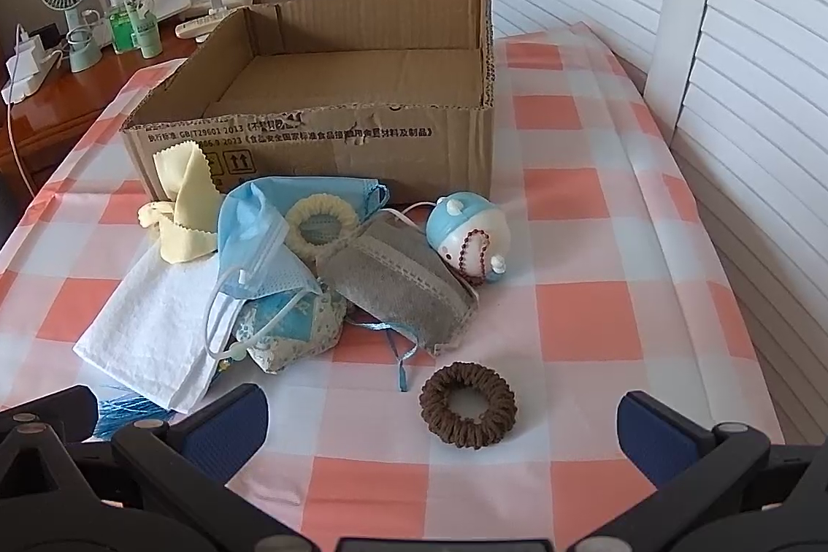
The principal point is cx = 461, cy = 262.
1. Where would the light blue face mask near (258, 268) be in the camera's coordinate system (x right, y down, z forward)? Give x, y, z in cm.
(-9.2, 0.2, 25.3)
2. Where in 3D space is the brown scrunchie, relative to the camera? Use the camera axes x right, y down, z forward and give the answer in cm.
(0.7, 7.7, 24.2)
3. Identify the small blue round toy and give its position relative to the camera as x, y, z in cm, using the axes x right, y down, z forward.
(1.1, -1.8, 29.5)
